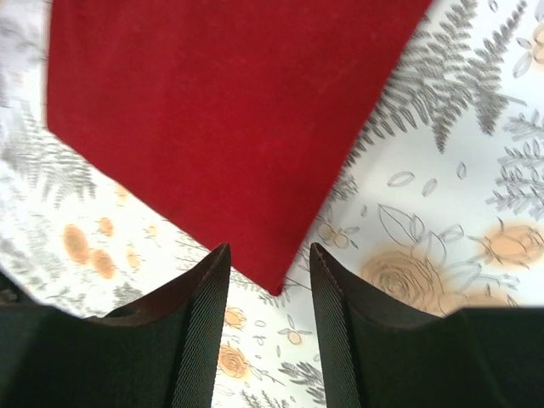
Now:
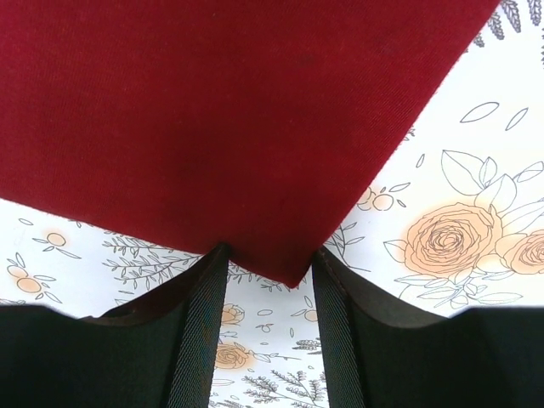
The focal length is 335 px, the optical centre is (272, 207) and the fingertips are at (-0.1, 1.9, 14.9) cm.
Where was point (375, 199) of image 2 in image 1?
[335, 237]
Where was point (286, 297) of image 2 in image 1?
[276, 313]
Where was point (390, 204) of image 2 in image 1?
[346, 243]
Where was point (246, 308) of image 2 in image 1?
[248, 316]
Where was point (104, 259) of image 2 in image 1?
[172, 251]
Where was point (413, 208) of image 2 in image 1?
[363, 250]
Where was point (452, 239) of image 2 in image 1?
[399, 286]
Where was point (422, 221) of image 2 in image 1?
[371, 263]
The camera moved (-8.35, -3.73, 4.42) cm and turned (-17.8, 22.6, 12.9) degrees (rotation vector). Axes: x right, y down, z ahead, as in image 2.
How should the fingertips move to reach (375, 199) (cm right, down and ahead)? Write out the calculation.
Match in image 1: (335, 237)
Lens distortion: small
Corrected for the turn = (335, 237) rotated by (17.8, -22.6, -12.9) degrees = (194, 131)
Shift in x = 194 - 375 = -181 px
Pixels from centre = 194 - 272 = -78 px
Depth = (focal length * move right - pixels from centre * move ahead) / shift = (335 * (-8.35) - (-78) * 4.42) / (-181) = (-2797.25 - (-344.76)) / (-181) = -2452.49 / (-181) = 13.5 cm
Right of the camera = (x - centre x) * depth / focal length = (375 - 272) * 13.5 / 335 = 4.2 cm
Down from the camera = (y - centre y) * depth / focal length = (199 - 207) * 13.5 / 335 = -0.3 cm
Offset = (right, down, depth) - fingertips = (4.2, -0.3, 13.5) - (-0.1, 1.9, 14.9) = (4.3, -2.2, -1.4) cm
Between the fingers? no
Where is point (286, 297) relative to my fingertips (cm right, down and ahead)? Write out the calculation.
Match in image 1: (276, 313)
Lens distortion: small
Corrected for the turn = (276, 313) rotated by (17.8, -22.6, -12.9) degrees = (154, 220)
Shift in x = 154 - 286 = -132 px
Pixels from centre = 154 - 272 = -118 px
Depth = (focal length * move right - pixels from centre * move ahead) / shift = (335 * (-8.35) - (-118) * 4.42) / (-132) = (-2797.25 - (-521.56)) / (-132) = -2275.69 / (-132) = 17.2 cm
Right of the camera = (x - centre x) * depth / focal length = (286 - 272) * 17.2 / 335 = 0.7 cm
Down from the camera = (y - centre y) * depth / focal length = (297 - 207) * 17.2 / 335 = 4.6 cm
Offset = (right, down, depth) - fingertips = (0.7, 4.6, 17.2) - (-0.1, 1.9, 14.9) = (0.8, 2.7, 2.3) cm
Between the fingers? no
